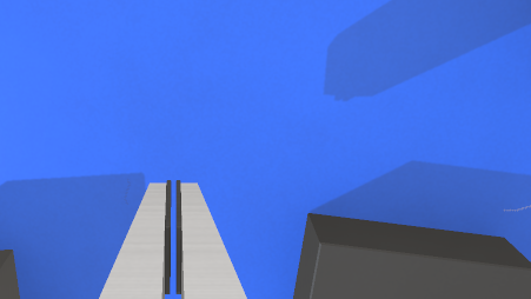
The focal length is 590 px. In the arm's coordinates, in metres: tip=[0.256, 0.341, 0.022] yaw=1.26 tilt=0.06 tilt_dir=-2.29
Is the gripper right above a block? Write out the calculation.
Block: pixel (407, 293)
Where the gripper would land: (178, 166)
Gap right in the image ≈ 0.048 m
Gap up in the image ≈ -0.020 m
Image right, in the arm's axes = (cos(yaw), sin(yaw)) = (cos(1.26), sin(1.26)) = (0.306, 0.952)
Image up, in the arm's axes = (-sin(yaw), cos(yaw)) = (-0.952, 0.306)
Move = gap right * image right + gap up * image up = 0.048 * (0.306, 0.952) + (-0.020) * (-0.952, 0.306) = (0.034, 0.040) m
New position = tip + move = (0.256, 0.341) + (0.034, 0.040) = (0.290, 0.381) m
Distance to move = sqrt(0.034^2 + 0.040^2) = 0.052 m
Lined up (within 0.02 m)? 0.052 >= 0.02, so no
